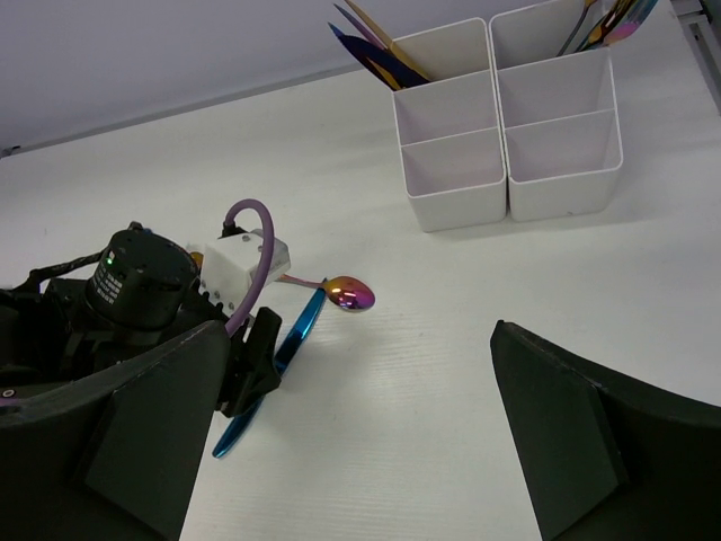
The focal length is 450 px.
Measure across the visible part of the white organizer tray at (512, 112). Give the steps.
Real size ≈ 19.4 cm
Opposite edges: (398, 128), (616, 101)
Size in the image = √((616 − 398)² + (128 − 101)²) = 220 px
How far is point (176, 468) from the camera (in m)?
0.109
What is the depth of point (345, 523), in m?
0.386
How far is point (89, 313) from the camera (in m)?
0.269
